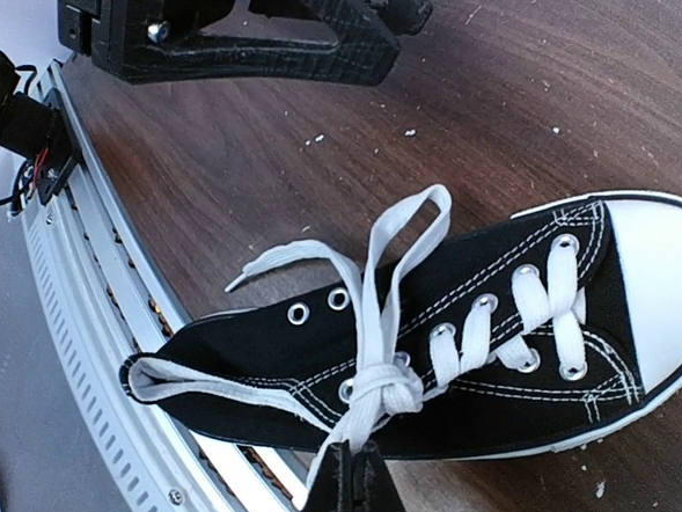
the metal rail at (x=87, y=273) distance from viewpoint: 0.267 meters
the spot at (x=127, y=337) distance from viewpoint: 0.235 meters
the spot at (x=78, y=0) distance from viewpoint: 0.079 meters
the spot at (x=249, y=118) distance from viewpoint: 0.233 meters
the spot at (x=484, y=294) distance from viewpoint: 0.123 meters
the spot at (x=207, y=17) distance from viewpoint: 0.125 meters
